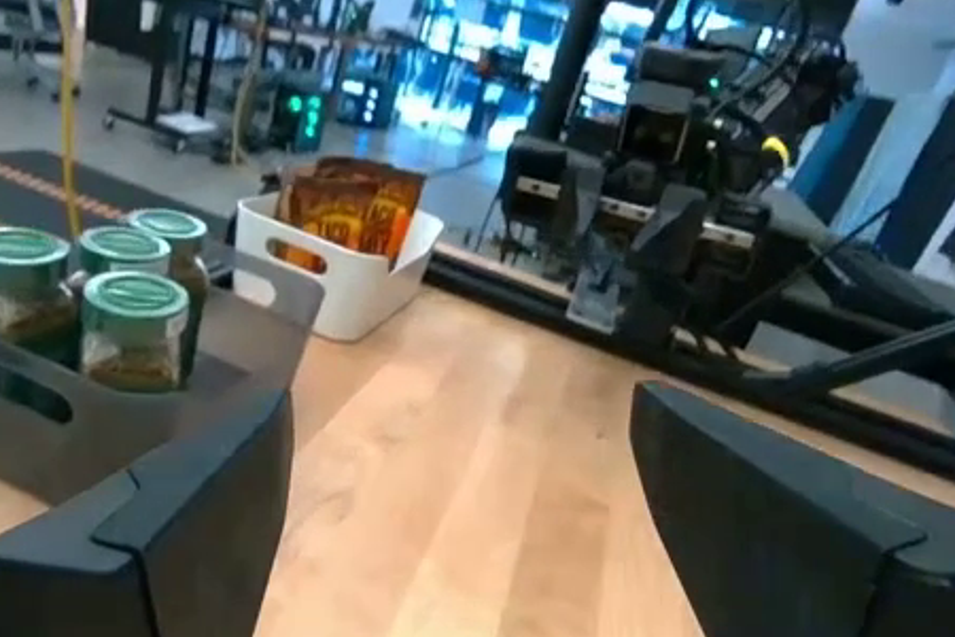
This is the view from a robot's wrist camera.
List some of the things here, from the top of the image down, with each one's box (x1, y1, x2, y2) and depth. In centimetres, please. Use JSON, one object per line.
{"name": "black desk", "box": [231, 19, 424, 104], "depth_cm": 499.5}
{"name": "orange snack bag", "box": [282, 176, 376, 272], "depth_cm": 56.3}
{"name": "white plastic basket", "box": [233, 193, 444, 342], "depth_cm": 55.4}
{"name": "glass jar with green lid", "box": [127, 208, 210, 382], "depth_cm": 39.0}
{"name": "glass jar with green lid", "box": [68, 225, 172, 302], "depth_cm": 34.6}
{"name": "glass jar with green lid", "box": [81, 272, 189, 393], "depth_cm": 29.0}

